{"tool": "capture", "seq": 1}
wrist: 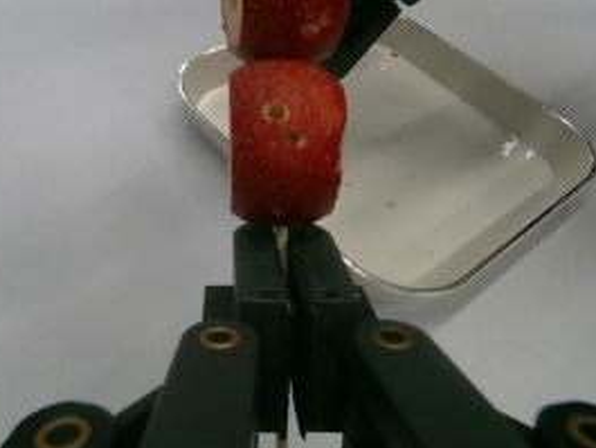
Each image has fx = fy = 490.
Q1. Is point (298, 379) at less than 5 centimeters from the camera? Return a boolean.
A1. false

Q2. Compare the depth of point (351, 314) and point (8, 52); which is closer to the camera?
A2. point (351, 314)

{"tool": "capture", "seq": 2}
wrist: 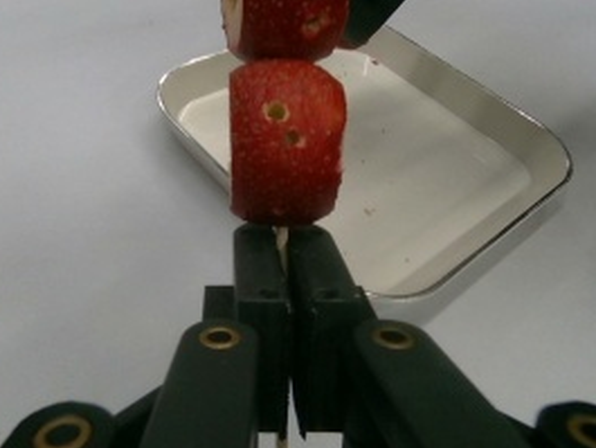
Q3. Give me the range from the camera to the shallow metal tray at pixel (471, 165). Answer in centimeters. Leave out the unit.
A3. 24.8

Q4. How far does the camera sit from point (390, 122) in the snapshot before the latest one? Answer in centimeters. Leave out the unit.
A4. 24.8

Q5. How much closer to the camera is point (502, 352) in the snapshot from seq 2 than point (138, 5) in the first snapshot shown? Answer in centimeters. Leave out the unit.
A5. 8.8

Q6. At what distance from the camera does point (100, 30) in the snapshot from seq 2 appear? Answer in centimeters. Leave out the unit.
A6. 26.4

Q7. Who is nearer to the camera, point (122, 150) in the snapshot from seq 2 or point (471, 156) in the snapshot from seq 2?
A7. point (122, 150) in the snapshot from seq 2

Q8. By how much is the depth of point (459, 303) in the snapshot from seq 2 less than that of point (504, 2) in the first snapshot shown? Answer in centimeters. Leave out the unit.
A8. 17.2

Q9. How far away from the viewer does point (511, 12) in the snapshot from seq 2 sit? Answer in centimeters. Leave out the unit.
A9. 37.5

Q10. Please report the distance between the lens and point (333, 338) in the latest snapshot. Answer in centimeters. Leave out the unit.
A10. 7.7

